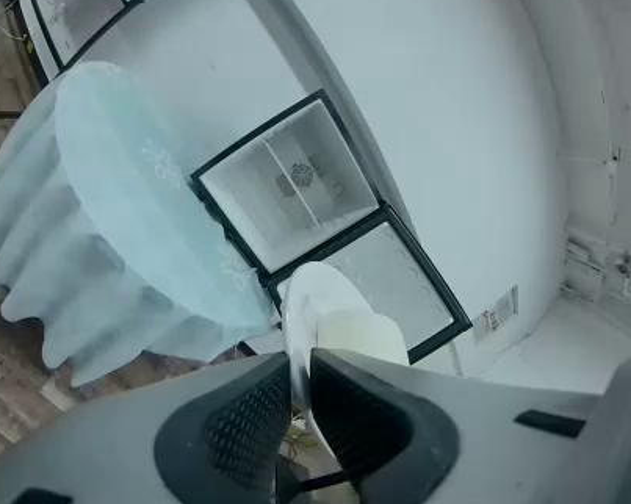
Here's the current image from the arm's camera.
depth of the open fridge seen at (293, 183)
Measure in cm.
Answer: 83.6 cm.
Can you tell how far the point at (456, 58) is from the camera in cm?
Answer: 98.3 cm.
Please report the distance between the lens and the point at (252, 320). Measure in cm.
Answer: 58.4 cm.
